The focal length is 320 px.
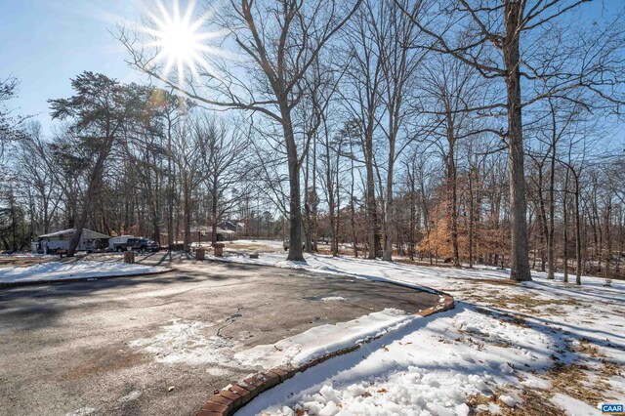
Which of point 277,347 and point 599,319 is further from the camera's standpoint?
point 599,319

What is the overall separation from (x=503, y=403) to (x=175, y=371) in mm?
2662

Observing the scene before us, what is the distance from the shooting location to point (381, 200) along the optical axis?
16641 millimetres

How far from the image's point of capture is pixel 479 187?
20734 mm

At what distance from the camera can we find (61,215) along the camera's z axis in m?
47.5

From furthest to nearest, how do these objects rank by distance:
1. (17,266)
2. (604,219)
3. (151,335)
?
(604,219) → (17,266) → (151,335)

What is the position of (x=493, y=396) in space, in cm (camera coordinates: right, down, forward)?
(147, 153, 255)

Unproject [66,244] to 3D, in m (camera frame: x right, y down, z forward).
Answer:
(-22.63, 3.37, 29.06)

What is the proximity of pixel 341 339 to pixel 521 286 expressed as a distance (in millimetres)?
6644

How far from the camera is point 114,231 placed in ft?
159

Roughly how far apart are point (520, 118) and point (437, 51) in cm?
337

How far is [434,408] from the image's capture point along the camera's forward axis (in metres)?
2.26

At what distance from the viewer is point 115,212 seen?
41250mm

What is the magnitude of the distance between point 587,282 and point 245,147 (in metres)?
21.4

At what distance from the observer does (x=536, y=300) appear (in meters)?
6.18

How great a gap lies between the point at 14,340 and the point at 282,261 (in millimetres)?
10286

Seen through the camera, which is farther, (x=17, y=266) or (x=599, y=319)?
(x=17, y=266)

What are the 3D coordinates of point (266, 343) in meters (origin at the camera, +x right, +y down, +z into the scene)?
(-0.50, 1.45, 3.37)

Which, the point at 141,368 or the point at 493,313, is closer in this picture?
the point at 141,368

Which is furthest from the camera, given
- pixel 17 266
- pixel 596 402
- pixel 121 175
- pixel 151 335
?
pixel 121 175

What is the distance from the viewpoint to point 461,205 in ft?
66.9

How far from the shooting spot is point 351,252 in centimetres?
3975

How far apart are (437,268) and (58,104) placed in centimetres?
2409
